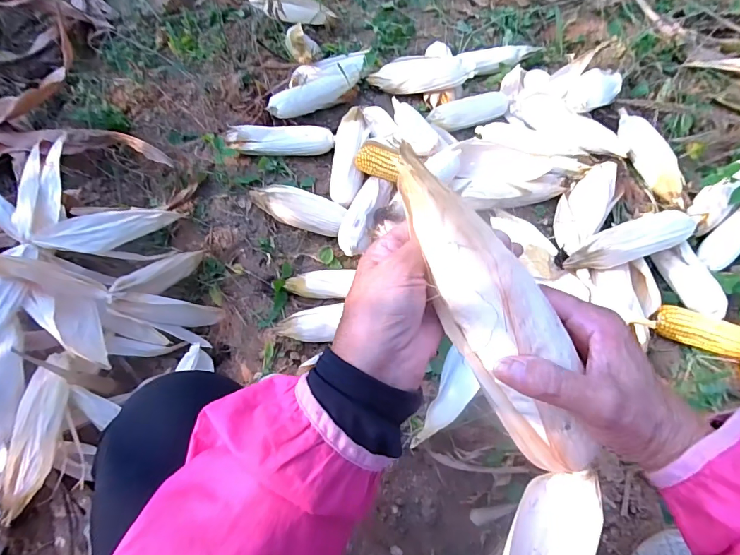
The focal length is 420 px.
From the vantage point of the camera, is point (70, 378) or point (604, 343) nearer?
point (604, 343)

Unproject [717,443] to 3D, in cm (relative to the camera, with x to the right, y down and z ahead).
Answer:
(18.7, 8.9, 22.5)

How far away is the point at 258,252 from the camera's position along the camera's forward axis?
812mm

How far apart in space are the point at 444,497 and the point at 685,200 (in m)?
0.65

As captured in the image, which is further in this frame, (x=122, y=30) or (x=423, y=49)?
(x=122, y=30)

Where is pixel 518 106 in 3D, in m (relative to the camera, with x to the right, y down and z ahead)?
(0.331, -0.381, 0.932)

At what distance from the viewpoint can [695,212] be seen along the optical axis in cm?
72.7

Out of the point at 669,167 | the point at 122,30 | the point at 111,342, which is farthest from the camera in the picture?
the point at 122,30

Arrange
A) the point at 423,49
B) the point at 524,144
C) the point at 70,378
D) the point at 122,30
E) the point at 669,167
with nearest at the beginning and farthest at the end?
1. the point at 70,378
2. the point at 669,167
3. the point at 524,144
4. the point at 423,49
5. the point at 122,30

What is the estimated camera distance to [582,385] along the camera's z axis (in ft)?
0.73

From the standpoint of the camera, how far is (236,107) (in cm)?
96.5

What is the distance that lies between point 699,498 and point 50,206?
2.695ft

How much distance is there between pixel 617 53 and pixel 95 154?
1234mm

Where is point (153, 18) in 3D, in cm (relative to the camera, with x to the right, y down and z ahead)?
(-59.9, -71.9, 116.0)

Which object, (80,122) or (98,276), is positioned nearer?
(98,276)

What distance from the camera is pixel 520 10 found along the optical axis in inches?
44.37

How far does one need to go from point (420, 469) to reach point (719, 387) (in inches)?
18.15

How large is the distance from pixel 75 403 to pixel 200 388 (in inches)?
15.61

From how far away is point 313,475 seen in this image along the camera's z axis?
8.50 inches

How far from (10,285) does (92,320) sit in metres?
0.11

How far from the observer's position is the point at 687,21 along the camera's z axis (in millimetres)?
937

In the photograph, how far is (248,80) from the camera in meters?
0.96

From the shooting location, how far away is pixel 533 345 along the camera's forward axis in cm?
23.3
